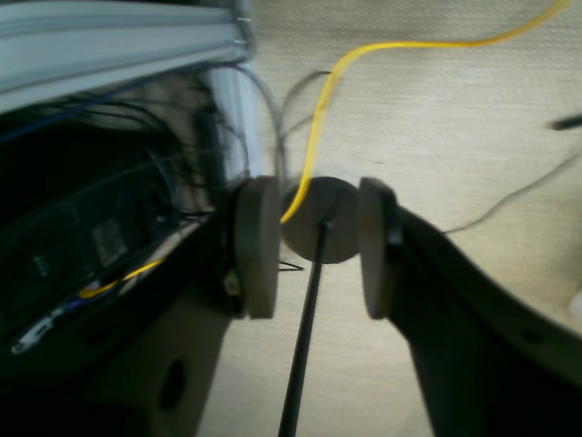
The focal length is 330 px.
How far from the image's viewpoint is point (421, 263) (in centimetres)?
7.6

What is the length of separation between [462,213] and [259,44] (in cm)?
52.7

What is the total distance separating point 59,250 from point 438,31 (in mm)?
672

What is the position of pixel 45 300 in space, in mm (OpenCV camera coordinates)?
(-321, 108, 460)

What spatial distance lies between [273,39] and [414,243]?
2.025 feet

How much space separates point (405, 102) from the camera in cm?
60.4

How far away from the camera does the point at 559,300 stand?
29.50 inches

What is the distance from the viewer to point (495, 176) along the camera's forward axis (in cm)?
63.3

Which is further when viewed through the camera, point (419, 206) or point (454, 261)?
point (419, 206)

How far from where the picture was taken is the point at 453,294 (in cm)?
6.4

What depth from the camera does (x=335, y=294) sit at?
84.1 centimetres

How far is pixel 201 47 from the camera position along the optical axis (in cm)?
44.0

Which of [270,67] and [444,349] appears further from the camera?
[270,67]

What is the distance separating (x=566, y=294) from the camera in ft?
2.42

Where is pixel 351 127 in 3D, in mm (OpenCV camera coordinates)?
(120, -178, 647)

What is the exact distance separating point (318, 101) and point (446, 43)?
242mm

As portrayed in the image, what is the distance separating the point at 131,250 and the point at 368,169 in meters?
0.47

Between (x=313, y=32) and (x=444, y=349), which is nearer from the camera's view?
(x=444, y=349)

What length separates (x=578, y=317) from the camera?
0.73m

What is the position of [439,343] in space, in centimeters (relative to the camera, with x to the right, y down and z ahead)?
(3.3, 2.7, 7.0)

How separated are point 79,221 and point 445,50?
0.64 m
